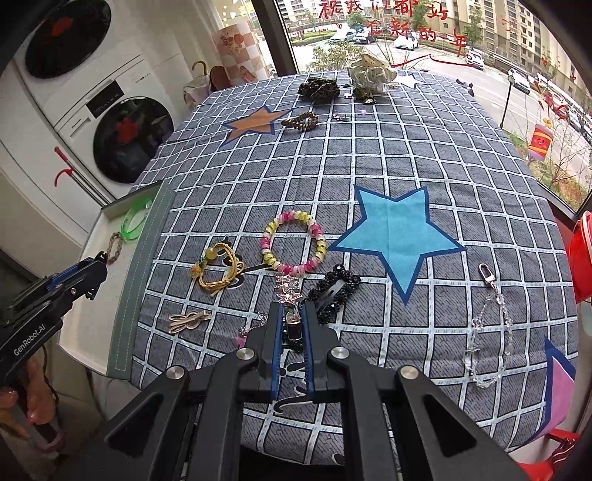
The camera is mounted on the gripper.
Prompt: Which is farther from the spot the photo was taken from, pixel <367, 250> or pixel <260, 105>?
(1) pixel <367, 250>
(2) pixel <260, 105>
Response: (2)

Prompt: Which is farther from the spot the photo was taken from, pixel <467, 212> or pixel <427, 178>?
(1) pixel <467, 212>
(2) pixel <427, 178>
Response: (2)

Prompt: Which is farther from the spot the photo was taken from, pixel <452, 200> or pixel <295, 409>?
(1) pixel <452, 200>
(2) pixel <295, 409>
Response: (1)

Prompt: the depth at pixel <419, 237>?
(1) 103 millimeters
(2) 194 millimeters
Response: (2)

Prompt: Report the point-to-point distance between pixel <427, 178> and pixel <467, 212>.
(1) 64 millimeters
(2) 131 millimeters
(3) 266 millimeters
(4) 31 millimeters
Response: (1)

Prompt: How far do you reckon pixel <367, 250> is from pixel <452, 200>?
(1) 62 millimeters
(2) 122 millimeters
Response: (2)

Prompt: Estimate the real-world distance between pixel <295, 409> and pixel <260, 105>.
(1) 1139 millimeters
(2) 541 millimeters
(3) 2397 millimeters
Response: (2)

